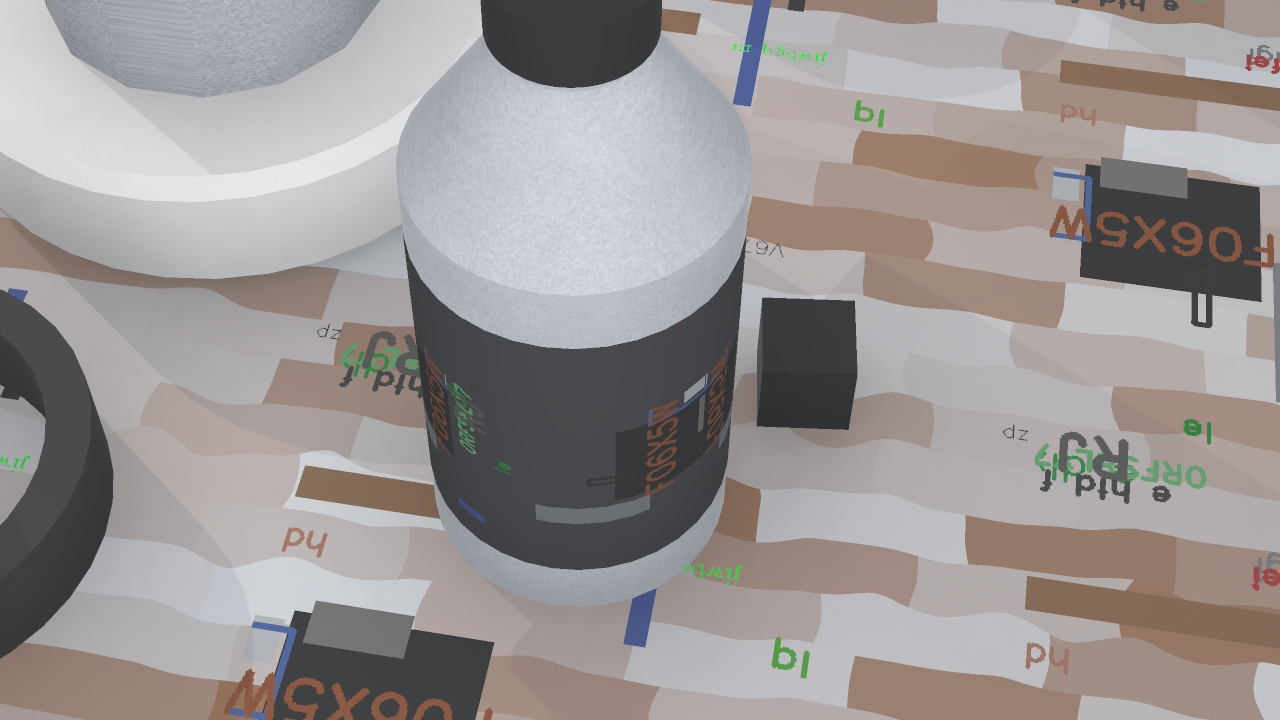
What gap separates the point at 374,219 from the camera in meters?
0.477

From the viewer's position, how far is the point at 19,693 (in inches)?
16.23

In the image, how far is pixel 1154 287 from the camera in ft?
1.580

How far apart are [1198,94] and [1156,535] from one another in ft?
0.454

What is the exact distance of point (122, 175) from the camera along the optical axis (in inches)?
17.83

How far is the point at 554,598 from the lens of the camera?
42.4cm

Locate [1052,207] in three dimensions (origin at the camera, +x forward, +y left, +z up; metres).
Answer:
(0.497, -0.102, 0.038)

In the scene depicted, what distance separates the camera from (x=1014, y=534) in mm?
439

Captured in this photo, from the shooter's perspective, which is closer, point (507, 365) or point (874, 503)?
point (507, 365)

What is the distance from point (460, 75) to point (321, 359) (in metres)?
0.134

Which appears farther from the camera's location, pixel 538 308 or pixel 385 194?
pixel 385 194

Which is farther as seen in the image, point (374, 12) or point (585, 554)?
point (374, 12)

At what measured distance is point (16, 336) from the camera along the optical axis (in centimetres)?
43.8

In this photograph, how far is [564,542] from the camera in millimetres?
406

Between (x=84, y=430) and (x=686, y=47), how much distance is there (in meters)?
0.193

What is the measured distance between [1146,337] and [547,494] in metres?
0.161

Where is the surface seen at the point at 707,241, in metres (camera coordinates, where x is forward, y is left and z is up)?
(0.350, -0.012, 0.021)
